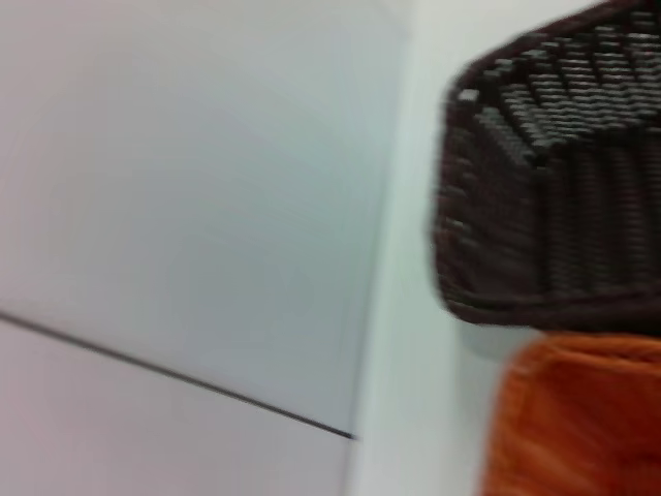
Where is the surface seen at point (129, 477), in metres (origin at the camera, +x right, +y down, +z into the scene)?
(-0.119, 0.139, 0.389)

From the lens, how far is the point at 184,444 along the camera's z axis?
419 mm

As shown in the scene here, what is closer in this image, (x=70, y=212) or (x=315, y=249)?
(x=70, y=212)

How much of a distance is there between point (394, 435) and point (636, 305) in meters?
0.243

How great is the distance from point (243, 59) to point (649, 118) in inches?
12.26

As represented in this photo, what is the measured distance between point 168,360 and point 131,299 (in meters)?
0.048

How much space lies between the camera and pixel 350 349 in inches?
21.35

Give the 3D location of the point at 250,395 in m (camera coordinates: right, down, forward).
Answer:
(-0.054, 0.107, 0.465)

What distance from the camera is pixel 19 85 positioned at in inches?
15.18

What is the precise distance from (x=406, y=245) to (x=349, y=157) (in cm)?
10.2

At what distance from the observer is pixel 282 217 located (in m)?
0.524

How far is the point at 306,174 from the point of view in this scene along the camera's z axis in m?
0.553

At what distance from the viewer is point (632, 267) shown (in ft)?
1.362

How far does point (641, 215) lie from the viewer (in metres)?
0.426

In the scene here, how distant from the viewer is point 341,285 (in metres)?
0.554
